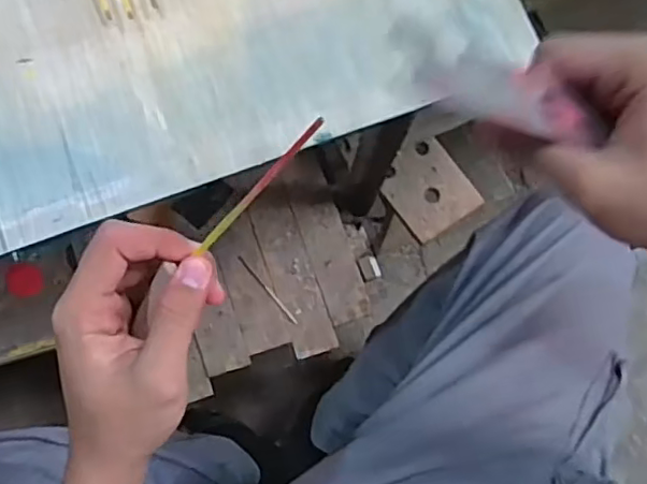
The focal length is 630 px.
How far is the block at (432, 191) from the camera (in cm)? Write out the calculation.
Endpoints: (398, 153), (455, 225)
Real size ≈ 10.6 cm
Size in pixels = √((455 - 398)² + (225 - 153)²) = 92 px
Distance from the camera = focal length · real size / size in pixels = 630 · 10.6 / 92 = 72.6 cm
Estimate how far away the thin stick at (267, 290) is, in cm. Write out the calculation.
Endpoints: (239, 256), (297, 325)
Real size ≈ 10.3 cm
Size in pixels = √((297 - 239)² + (325 - 256)²) = 90 px
Distance from the camera = focal length · real size / size in pixels = 630 · 10.3 / 90 = 72.1 cm
